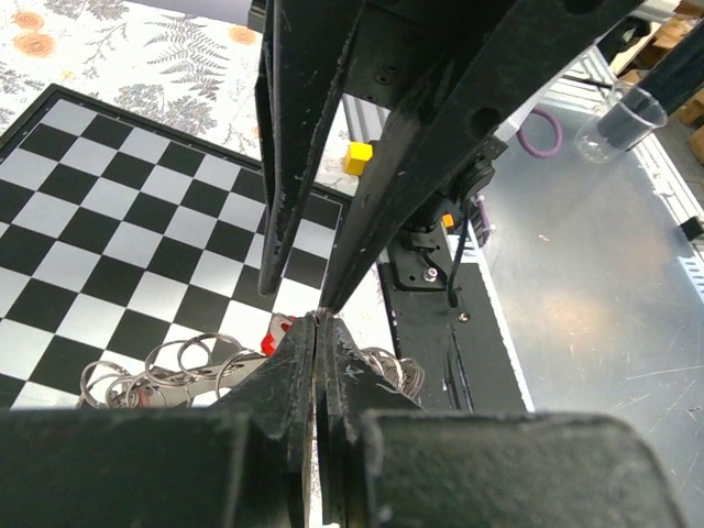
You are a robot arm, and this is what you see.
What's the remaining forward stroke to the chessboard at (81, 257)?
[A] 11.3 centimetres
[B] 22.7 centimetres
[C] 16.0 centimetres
C
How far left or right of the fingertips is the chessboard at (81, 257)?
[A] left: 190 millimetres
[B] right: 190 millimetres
A
